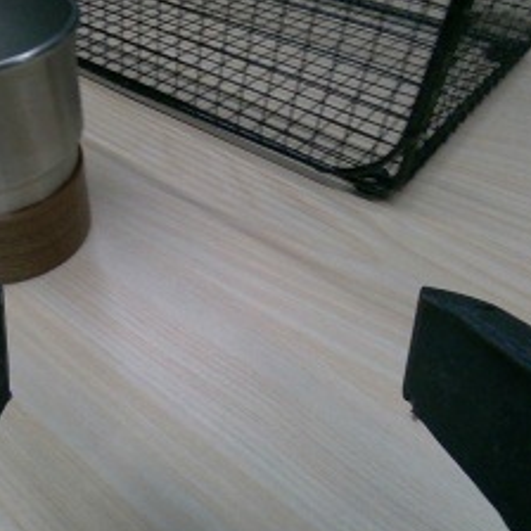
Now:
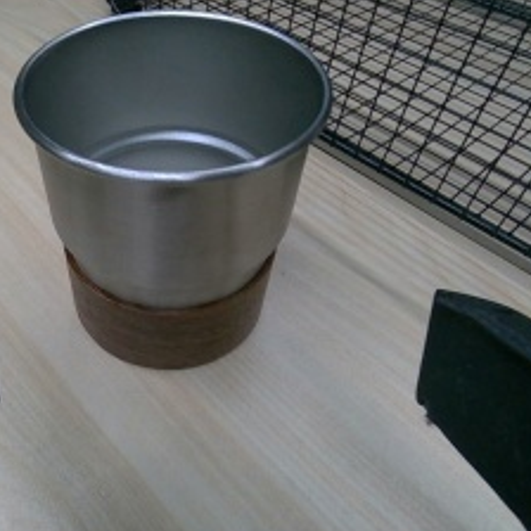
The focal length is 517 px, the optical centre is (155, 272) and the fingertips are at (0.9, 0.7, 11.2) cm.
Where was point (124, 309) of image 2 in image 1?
out of view
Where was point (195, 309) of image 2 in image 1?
[13, 215]
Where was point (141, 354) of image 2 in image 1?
out of view
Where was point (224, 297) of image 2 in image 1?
[39, 201]
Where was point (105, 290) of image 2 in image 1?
out of view
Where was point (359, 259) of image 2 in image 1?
[178, 185]
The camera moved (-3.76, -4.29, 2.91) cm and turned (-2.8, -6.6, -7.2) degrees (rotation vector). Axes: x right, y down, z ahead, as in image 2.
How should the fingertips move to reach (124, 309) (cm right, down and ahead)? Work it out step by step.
In image 1: out of view, so can't triangulate
Depth by eye ≈ 15.0 cm
Right of the camera = (x - centre x) · depth / focal length = (124 - 155) · 15.0 / 517 = -0.9 cm
Down from the camera = (y - centre y) · depth / focal length = (309 - 272) · 15.0 / 517 = 1.1 cm
Offset = (right, down, depth) - fingertips = (-0.9, 1.1, 15.0) - (0.9, 0.7, 11.2) = (-1.8, 0.4, 3.8) cm
If I closed now, would that point be between the fingertips? no
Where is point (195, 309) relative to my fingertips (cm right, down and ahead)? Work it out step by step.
In image 1: (13, 215)
Lens distortion: small
With the camera's turn undone = (13, 215) rotated by (2.8, 6.6, 7.2) degrees = (84, 178)
Parallax in y = 178 - 309 = -131 px
Pixels from centre = 178 - 272 = -94 px
Depth = (focal length · move down - pixels from centre · move ahead) / parallax = (517 · (-4.29) - (-94) · 2.91) / (-131) = (-2217.93 - (-273.54)) / (-131) = -1944.39 / (-131) = 14.8 cm
Right of the camera = (x - centre x) · depth / focal length = (195 - 155) · 14.8 / 517 = 1.1 cm
Down from the camera = (y - centre y) · depth / focal length = (309 - 272) · 14.8 / 517 = 1.1 cm
Offset = (right, down, depth) - fingertips = (1.1, 1.1, 14.8) - (0.9, 0.7, 11.2) = (0.2, 0.4, 3.6) cm
If I closed now, would that point be between the fingertips? no
